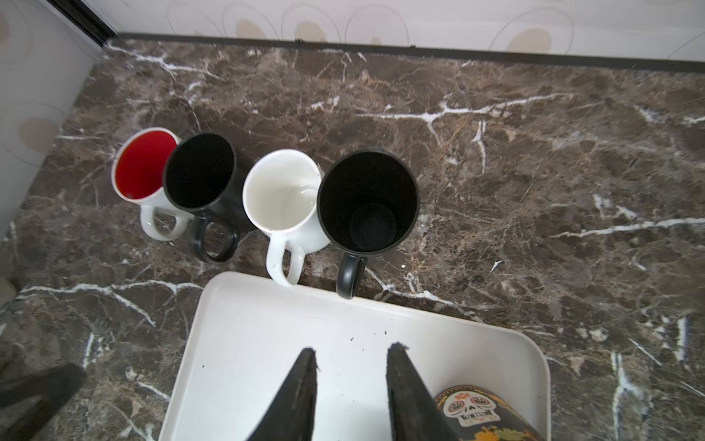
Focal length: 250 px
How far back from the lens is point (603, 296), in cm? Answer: It's about 25.6 cm away.
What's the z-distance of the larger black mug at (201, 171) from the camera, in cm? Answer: 29.0 cm from the camera.
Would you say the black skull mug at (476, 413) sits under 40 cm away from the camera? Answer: yes
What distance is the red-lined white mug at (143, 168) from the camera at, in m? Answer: It's roughly 0.302 m from the lens.
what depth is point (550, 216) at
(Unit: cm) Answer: It's about 28.3 cm away.
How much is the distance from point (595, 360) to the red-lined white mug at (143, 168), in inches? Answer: My estimate is 21.1 in.
